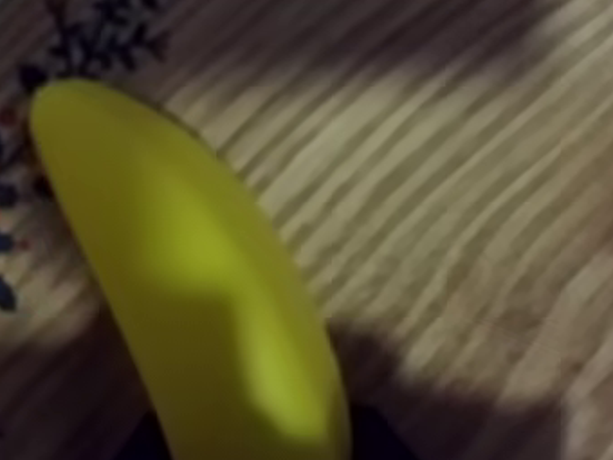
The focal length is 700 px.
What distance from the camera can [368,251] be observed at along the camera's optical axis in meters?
0.143

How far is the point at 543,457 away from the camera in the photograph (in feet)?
0.505

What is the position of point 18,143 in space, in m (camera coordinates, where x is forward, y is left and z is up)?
(0.129, 0.057, 0.017)

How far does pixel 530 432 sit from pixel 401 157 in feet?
0.234

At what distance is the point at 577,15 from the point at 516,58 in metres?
0.019

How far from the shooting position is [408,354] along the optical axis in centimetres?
14.7

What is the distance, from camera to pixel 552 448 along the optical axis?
154mm

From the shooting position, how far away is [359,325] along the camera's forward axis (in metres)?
0.145

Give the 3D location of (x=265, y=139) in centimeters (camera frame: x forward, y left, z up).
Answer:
(13.7, 0.8, 1.8)

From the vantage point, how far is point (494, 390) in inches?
5.92

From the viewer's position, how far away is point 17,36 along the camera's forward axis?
12.7cm

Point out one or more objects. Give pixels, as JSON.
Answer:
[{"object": "banana", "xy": [199, 323]}]

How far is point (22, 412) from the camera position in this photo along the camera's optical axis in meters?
0.136

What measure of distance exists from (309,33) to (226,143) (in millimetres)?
28

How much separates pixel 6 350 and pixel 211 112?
0.065 metres
